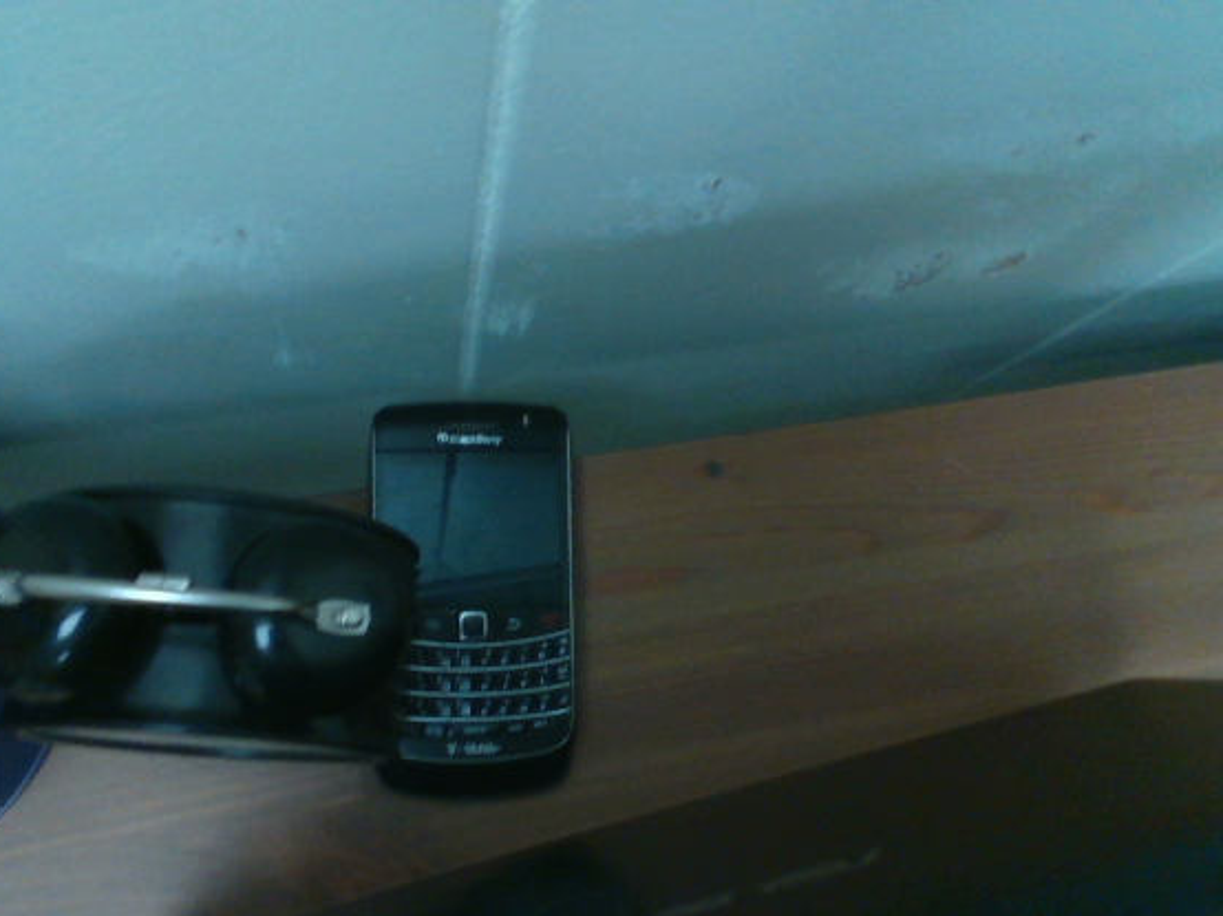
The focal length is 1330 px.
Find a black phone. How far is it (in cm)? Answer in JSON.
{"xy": [469, 480], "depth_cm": 39.2}
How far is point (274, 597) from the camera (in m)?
0.278
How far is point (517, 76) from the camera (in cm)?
22.6
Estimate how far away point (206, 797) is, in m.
0.388
